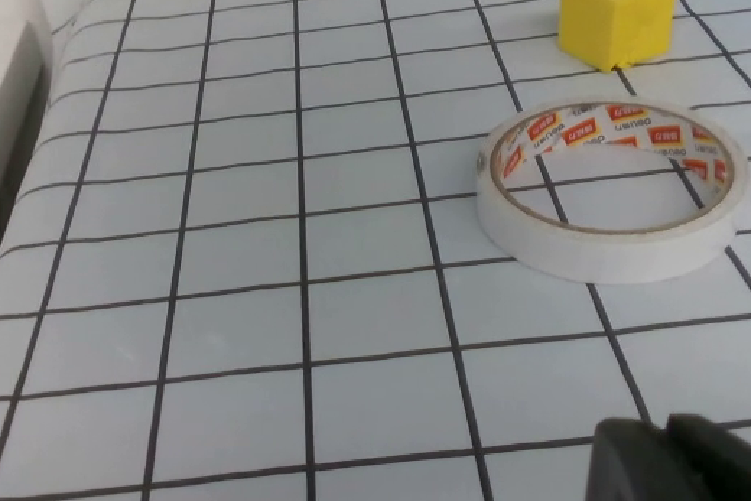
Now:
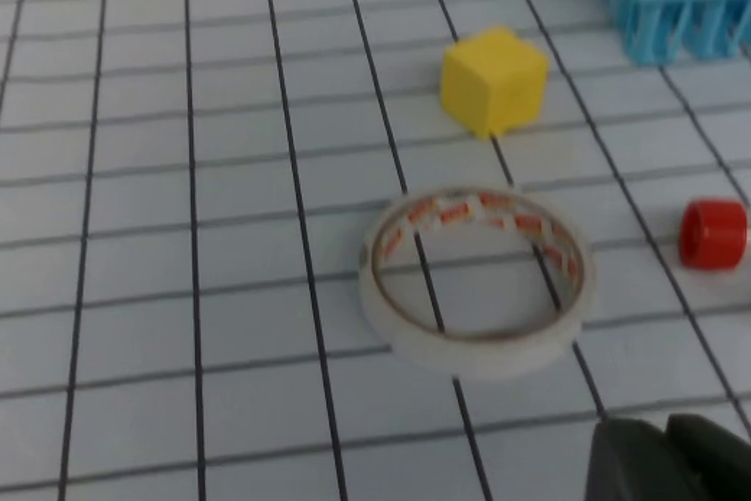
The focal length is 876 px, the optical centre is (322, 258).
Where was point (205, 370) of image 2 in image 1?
[312, 280]
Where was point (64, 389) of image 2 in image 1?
[165, 299]
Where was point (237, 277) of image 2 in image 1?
[345, 201]
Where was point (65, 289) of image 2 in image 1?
[170, 215]
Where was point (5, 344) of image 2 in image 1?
[107, 262]
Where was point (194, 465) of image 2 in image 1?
[299, 366]
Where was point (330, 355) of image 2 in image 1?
[446, 265]
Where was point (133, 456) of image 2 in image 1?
[235, 357]
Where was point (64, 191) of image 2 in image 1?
[171, 134]
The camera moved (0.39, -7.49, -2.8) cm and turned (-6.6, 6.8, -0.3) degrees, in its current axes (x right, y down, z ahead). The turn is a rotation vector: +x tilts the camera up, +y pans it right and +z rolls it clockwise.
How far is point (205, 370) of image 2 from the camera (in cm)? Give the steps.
Same point in image 1: (312, 280)
Lens distortion: small
With the camera's turn undone = (312, 280) rotated by (6.6, -6.8, 0.3) degrees = (207, 178)
Disparity in y = 178 - 370 = -192 px
Pixels from centre = 178 - 258 = -80 px
Depth = (focal length × move down - pixels from centre × move ahead) / disparity = (876 × (-7.49) - (-80) × (-2.8)) / (-192) = (-6561.24 - 224) / (-192) = -6785.24 / (-192) = 35.3 cm
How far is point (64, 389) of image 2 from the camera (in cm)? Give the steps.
Same point in image 1: (165, 299)
Lens distortion: small
With the camera's turn undone = (165, 299) rotated by (6.6, -6.8, 0.3) degrees = (54, 196)
Disparity in y = 196 - 389 = -193 px
Pixels from centre = 196 - 258 = -62 px
Depth = (focal length × move down - pixels from centre × move ahead) / disparity = (876 × (-7.49) - (-62) × (-2.8)) / (-193) = (-6561.24 - 173.6) / (-193) = -6734.84 / (-193) = 34.9 cm
